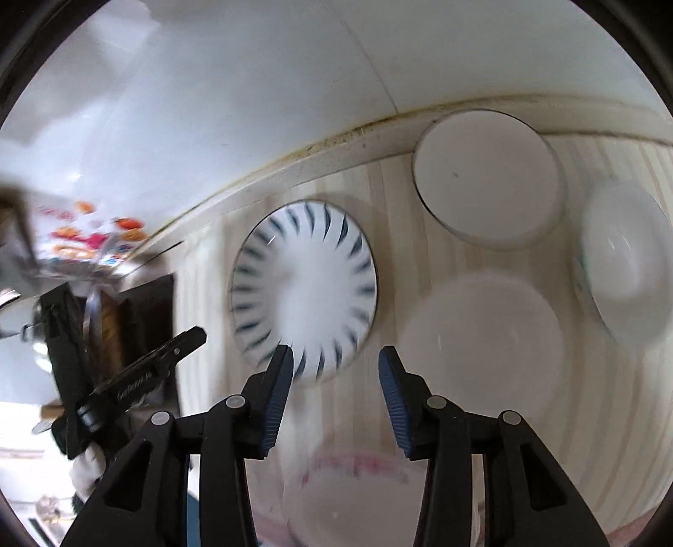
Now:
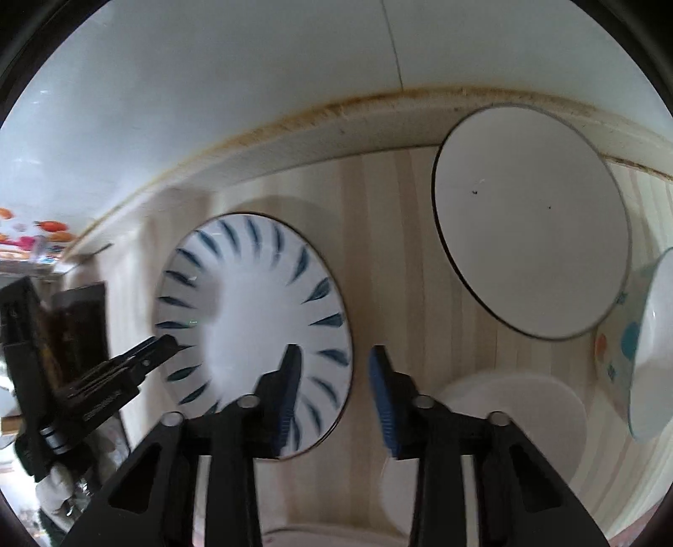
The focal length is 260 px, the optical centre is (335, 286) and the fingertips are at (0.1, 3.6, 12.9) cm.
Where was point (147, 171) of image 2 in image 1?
[227, 177]
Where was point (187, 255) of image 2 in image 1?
[259, 237]
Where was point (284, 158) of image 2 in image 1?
[328, 166]
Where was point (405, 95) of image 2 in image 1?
[400, 117]
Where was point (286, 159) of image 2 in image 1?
[330, 166]
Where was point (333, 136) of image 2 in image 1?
[359, 149]
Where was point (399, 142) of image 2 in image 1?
[402, 149]
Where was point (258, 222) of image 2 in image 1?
[314, 208]
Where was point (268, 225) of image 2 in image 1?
[321, 209]
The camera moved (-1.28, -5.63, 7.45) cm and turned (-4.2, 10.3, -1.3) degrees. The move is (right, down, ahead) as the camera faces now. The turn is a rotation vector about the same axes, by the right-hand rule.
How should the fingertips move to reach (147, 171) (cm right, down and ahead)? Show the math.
Match in image 1: (227, 177)
Lens distortion: too large to triangulate
Depth ≈ 16.9 cm
Right of the camera ≈ -16.7 cm
Down from the camera ≈ -10.2 cm
Offset = (right, down, depth) - fingertips = (-16.7, -10.2, 16.9) - (0.1, 3.6, 12.9) = (-16.8, -13.8, 4.0) cm
Between the fingers? no
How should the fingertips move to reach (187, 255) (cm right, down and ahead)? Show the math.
Match in image 1: (259, 237)
Lens distortion: significant, but it mostly cancels in the depth
Without the rotation = (259, 237) rotated by (4.2, -10.3, 1.3) degrees = (204, 210)
Shift in y = 210 - 255 = -45 px
Pixels from centre = 210 - 286 = -76 px
Depth = (focal length × move down - pixels from centre × move ahead) / shift = (260 × (-5.63) - (-76) × 7.45) / (-45) = (-1463.8 - (-566.2)) / (-45) = -897.6 / (-45) = 19.9 cm
Right of the camera ≈ -12.9 cm
Down from the camera ≈ -2.7 cm
Offset = (right, down, depth) - fingertips = (-12.9, -2.7, 19.9) - (0.1, 3.6, 12.9) = (-13.0, -6.3, 7.0) cm
Between the fingers? no
